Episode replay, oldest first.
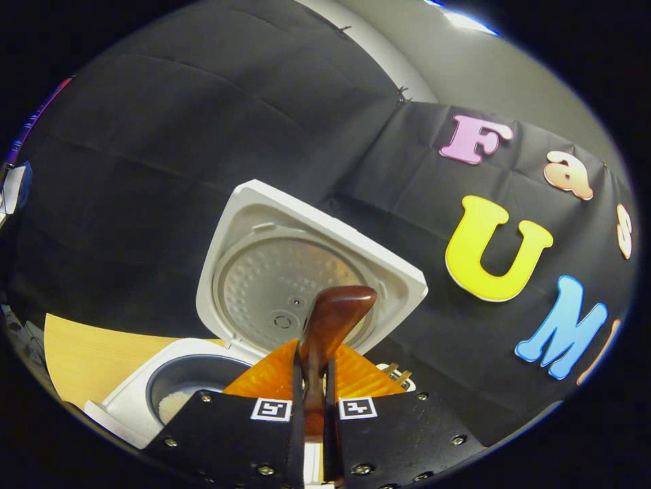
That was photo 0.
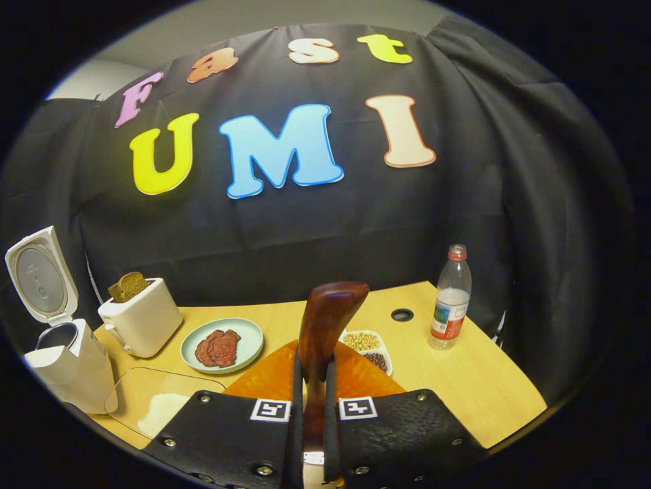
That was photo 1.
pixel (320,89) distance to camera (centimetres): 51.9
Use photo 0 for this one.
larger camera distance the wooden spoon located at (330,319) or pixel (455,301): pixel (455,301)
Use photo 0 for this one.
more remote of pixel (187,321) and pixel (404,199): pixel (187,321)
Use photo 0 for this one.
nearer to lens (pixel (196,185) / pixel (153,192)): pixel (153,192)
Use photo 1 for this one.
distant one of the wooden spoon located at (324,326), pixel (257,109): pixel (257,109)
